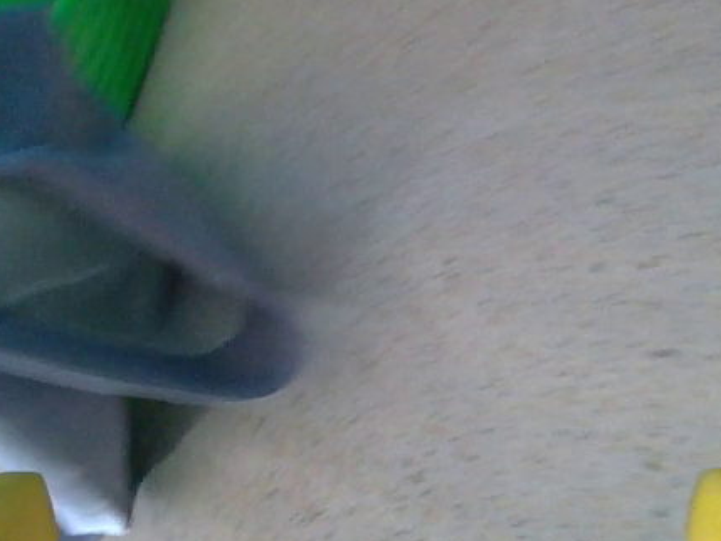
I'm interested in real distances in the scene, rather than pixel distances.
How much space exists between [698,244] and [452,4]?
206mm

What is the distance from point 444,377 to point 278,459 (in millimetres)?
102

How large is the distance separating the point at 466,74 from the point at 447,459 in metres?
0.206

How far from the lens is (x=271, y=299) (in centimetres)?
38.3

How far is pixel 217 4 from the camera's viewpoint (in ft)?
1.708

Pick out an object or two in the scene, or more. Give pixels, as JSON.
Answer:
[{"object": "hanging skirt", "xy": [4, 220]}]

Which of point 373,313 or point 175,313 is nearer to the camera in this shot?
point 373,313

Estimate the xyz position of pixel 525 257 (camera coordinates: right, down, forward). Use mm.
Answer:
(77, -6, 309)

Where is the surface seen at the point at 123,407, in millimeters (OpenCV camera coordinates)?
(-134, 77, 372)

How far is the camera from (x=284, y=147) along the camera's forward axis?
16.62 inches

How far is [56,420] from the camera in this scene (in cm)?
31.6

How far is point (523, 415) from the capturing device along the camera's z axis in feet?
0.936

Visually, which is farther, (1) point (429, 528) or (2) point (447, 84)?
(2) point (447, 84)

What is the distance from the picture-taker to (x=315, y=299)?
367 millimetres

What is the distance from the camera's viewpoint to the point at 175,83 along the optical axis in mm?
515

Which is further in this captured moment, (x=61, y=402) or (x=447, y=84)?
(x=447, y=84)

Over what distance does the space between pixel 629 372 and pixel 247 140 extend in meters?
0.287

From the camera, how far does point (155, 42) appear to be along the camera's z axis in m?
0.542
